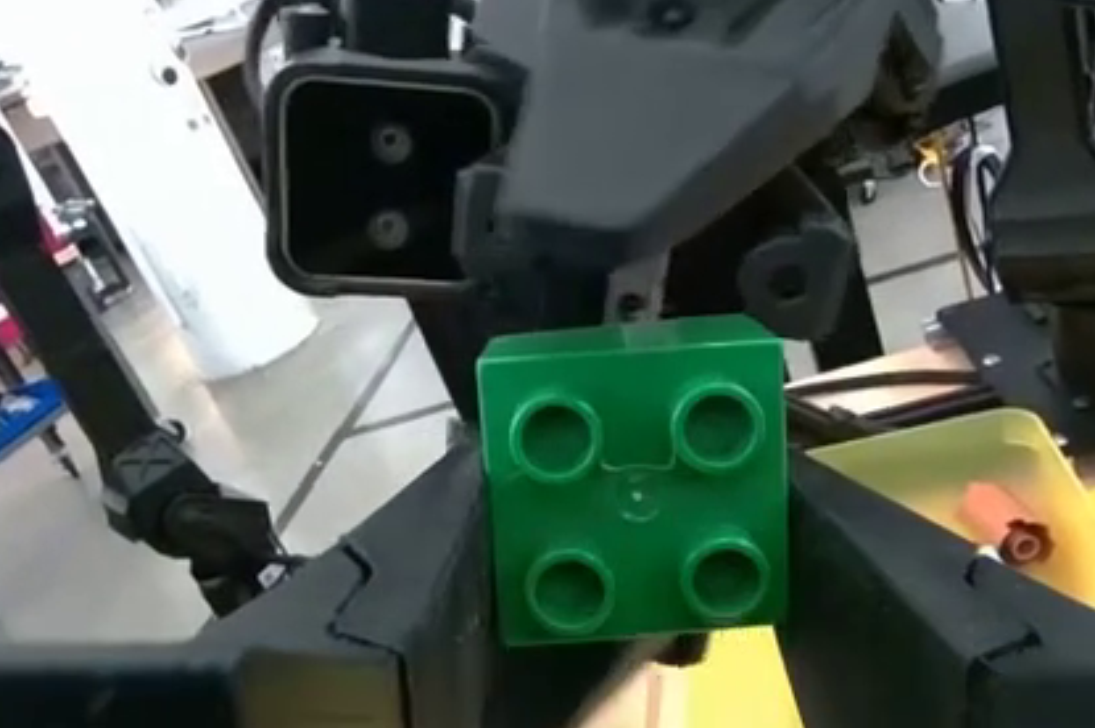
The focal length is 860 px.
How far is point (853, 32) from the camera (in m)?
0.111
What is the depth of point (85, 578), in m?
3.007
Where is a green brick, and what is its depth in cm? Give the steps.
Pixel: (634, 478)
Endpoints: (488, 494), (788, 466)
Size in pixels = sqrt((788 - 488)**2 + (494 - 466)**2) = 301 px
Physical size ~ 3.2 cm
Depth = focal length * physical size / size in pixels = 860 * 3.2 / 301 = 9.1 cm
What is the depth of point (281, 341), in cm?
448.3
